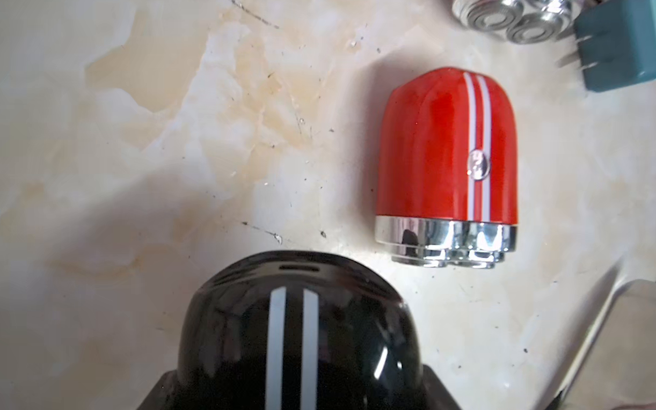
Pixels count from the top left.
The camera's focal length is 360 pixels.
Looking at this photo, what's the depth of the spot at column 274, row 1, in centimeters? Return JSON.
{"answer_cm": 13.6}
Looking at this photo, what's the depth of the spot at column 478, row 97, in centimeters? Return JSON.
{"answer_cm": 13.7}
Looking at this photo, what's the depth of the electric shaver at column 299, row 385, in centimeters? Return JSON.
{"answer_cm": 7.0}
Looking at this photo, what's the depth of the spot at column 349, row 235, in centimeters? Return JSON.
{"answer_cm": 15.0}
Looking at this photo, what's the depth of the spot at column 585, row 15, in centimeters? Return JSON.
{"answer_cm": 20.1}
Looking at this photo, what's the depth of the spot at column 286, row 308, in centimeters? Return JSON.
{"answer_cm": 7.4}
